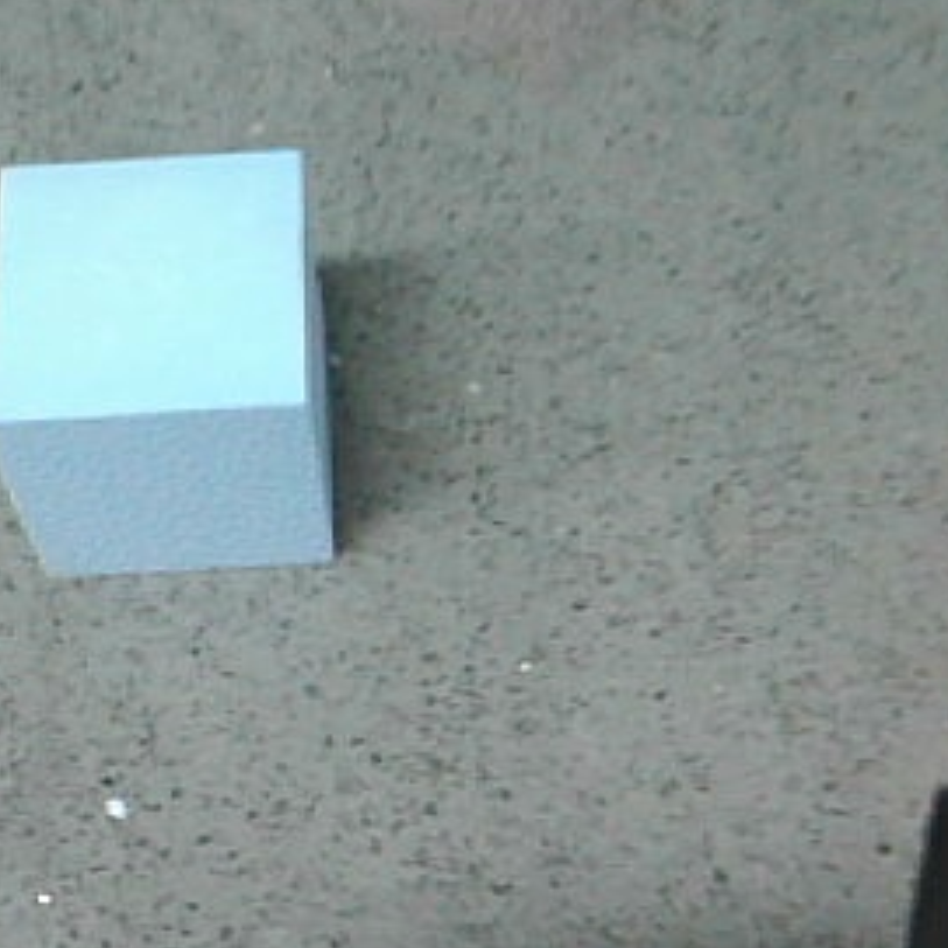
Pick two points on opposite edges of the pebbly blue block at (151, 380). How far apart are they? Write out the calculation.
Physical size ~ 8.1 cm
Edges: (139, 162), (162, 567)
Size in the image = sqrt((162 - 139)**2 + (567 - 162)**2) = 406 px
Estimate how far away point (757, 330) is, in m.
0.381
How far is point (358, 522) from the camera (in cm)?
36.2
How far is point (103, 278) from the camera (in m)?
0.324
